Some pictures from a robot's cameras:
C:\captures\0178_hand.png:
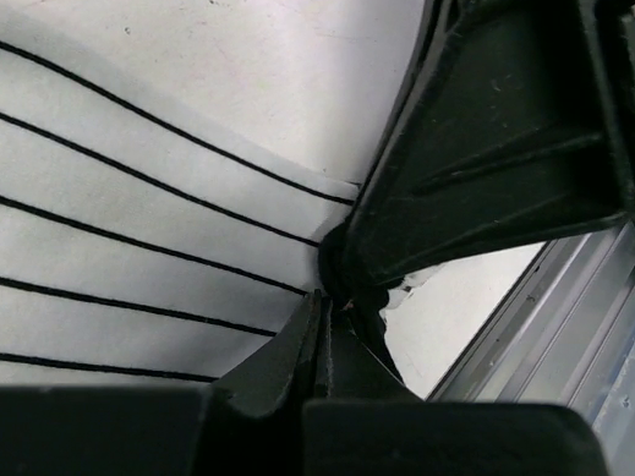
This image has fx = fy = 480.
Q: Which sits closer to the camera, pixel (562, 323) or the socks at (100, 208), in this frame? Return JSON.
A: {"estimate": "socks at (100, 208)"}
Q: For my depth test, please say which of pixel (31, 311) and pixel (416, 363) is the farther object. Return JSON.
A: {"estimate": "pixel (416, 363)"}
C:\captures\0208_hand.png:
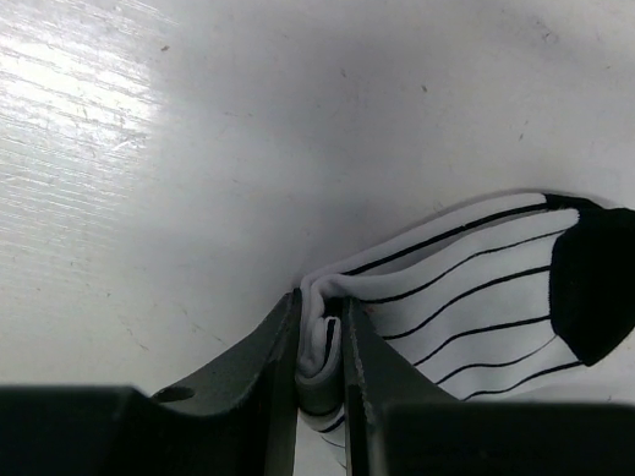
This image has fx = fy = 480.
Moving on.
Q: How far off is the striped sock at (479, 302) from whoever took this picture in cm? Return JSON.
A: {"estimate_cm": 16}
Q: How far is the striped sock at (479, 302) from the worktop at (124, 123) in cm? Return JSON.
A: {"estimate_cm": 12}
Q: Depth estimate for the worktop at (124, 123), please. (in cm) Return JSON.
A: {"estimate_cm": 12}
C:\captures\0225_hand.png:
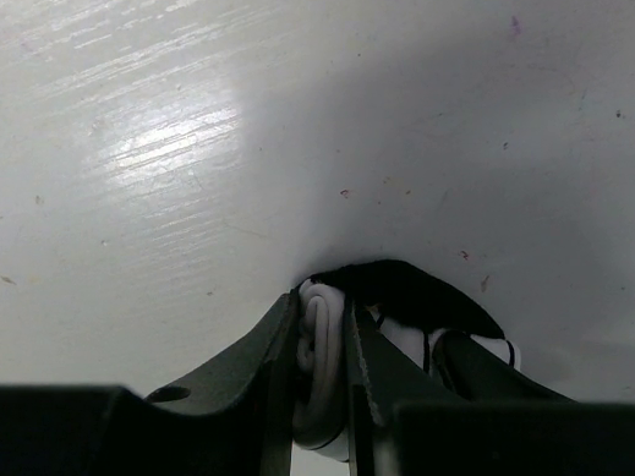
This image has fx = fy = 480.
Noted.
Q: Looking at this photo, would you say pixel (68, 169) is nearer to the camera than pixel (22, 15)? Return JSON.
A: {"estimate": false}
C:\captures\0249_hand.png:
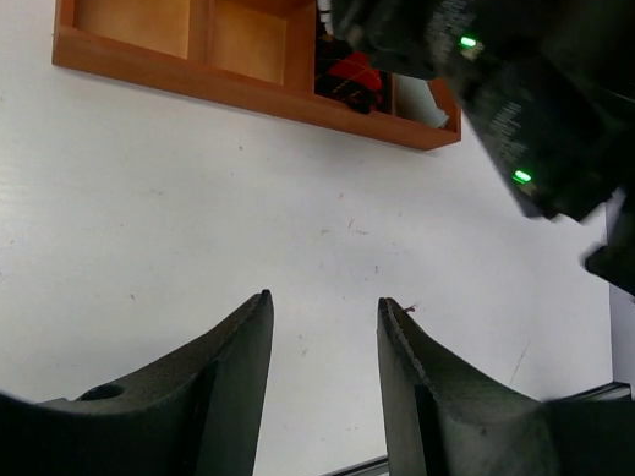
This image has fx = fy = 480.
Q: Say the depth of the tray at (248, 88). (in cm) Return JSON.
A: {"estimate_cm": 36}
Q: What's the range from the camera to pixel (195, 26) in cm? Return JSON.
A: {"estimate_cm": 36}
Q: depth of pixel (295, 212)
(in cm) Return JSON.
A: {"estimate_cm": 42}
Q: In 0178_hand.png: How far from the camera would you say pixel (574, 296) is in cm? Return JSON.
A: {"estimate_cm": 23}
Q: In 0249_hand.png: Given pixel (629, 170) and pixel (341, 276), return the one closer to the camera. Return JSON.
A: {"estimate": "pixel (629, 170)"}
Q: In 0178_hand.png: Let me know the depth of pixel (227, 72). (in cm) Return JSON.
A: {"estimate_cm": 15}
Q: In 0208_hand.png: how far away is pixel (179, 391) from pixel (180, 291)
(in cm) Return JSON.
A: {"estimate_cm": 7}
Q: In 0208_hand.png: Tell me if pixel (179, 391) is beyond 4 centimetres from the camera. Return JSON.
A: {"estimate": true}
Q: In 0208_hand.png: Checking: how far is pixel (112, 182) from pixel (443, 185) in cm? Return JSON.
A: {"estimate_cm": 9}
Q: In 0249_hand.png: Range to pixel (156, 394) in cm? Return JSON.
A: {"estimate_cm": 7}
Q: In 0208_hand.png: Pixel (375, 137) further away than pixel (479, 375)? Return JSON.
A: {"estimate": false}
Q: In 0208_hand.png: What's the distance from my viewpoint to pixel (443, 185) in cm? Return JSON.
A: {"estimate_cm": 14}
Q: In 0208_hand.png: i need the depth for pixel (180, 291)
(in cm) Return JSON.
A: {"estimate_cm": 15}
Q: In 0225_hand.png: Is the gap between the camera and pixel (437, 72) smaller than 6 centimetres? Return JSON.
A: {"estimate": false}
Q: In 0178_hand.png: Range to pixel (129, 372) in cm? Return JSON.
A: {"estimate_cm": 13}
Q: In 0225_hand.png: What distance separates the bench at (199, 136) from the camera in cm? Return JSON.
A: {"estimate_cm": 13}
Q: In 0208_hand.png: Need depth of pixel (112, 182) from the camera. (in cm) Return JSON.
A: {"estimate_cm": 13}
